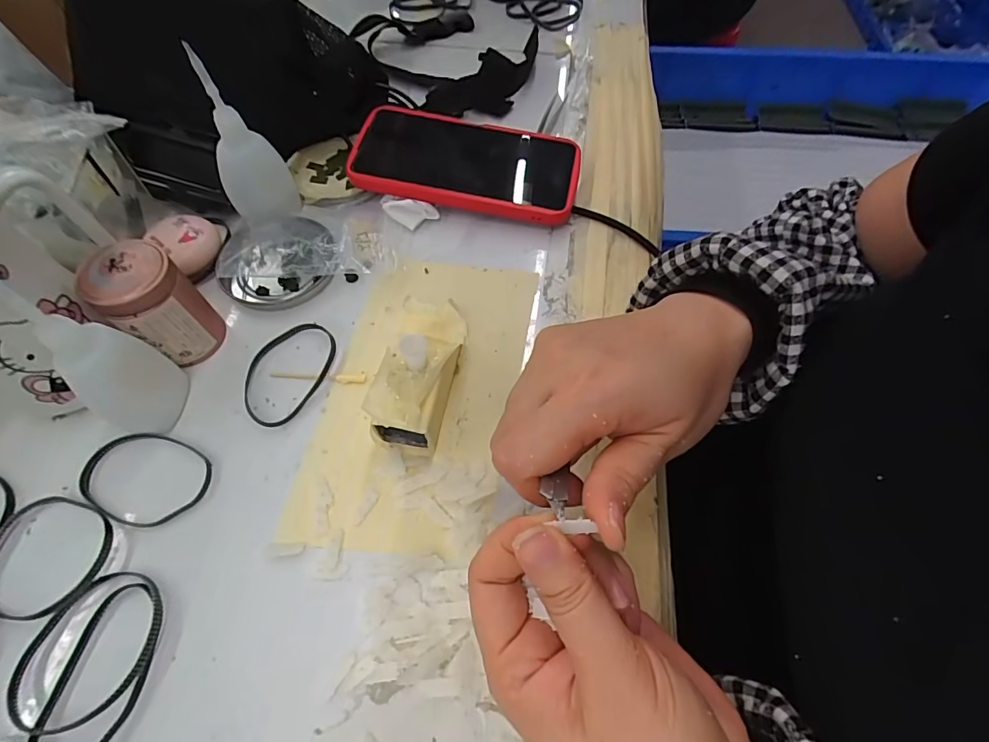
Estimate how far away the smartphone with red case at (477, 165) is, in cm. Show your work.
Opposite edges: (352, 145), (578, 187)
True span ≈ 17.4 cm
Apparent span = √((578 - 352)² + (187 - 145)²) = 230 px
Focal length ≈ 470 px
Depth = focal length · true span / apparent span = 470 · 17.4 / 230 = 35.6 cm
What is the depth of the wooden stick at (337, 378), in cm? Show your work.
Opposite edges: (271, 377), (366, 378)
True span ≈ 5.8 cm
Apparent span = √((366 - 271)² + (378 - 377)²) = 95 px
Depth = focal length · true span / apparent span = 470 · 5.8 / 95 = 28.7 cm
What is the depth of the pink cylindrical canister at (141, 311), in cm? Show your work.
Opposite edges: (99, 249), (208, 358)
True span ≈ 8.8 cm
Apparent span = √((208 - 99)² + (358 - 249)²) = 154 px
Depth = focal length · true span / apparent span = 470 · 8.8 / 154 = 26.9 cm
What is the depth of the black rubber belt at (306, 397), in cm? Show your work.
Opposite edges: (324, 327), (251, 418)
True span ≈ 7.2 cm
Apparent span = √((324 - 251)² + (418 - 327)²) = 117 px
Depth = focal length · true span / apparent span = 470 · 7.2 / 117 = 28.9 cm
